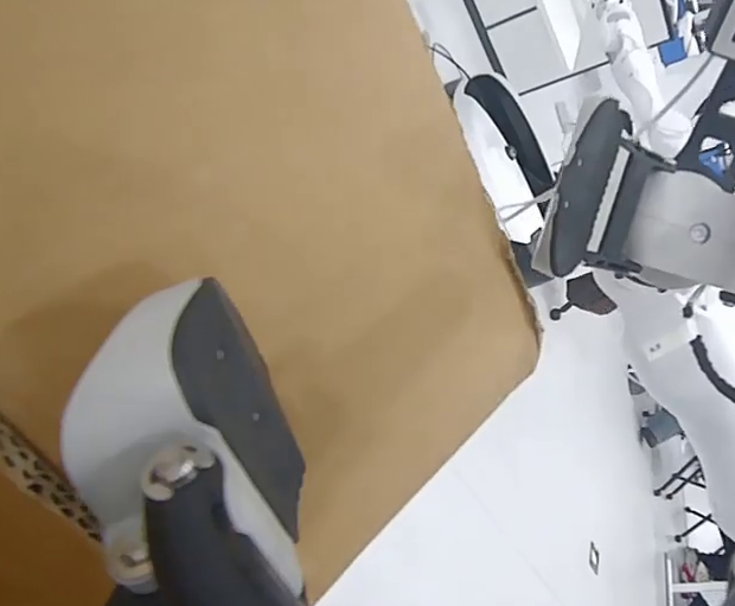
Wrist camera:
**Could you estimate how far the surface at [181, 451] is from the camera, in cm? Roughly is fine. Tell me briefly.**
The depth of the surface at [181, 451] is 9 cm.

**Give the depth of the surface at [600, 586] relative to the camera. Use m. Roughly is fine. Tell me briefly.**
The surface at [600, 586] sits 2.53 m from the camera.

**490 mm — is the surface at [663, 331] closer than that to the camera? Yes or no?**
Yes

